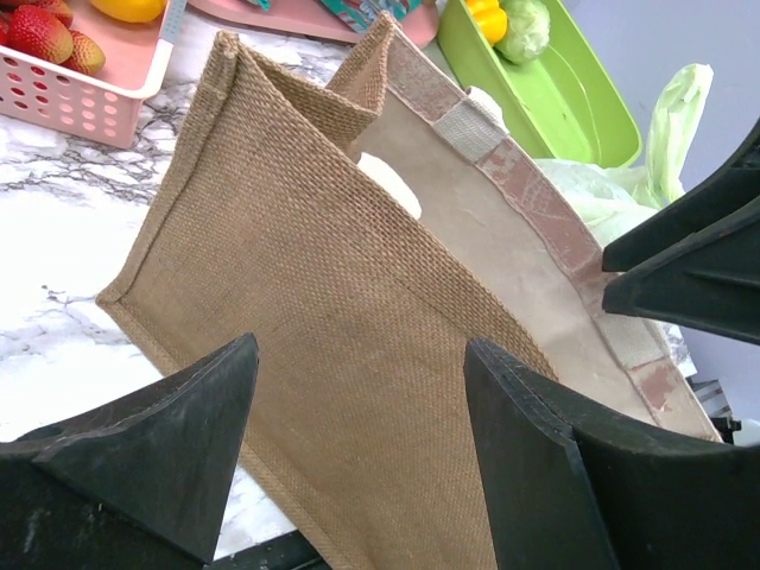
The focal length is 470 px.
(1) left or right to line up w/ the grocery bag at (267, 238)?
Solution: Left, I think.
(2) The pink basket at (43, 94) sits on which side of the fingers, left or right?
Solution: Pretty sure it's left.
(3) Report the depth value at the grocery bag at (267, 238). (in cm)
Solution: 21.6 centimeters or so.
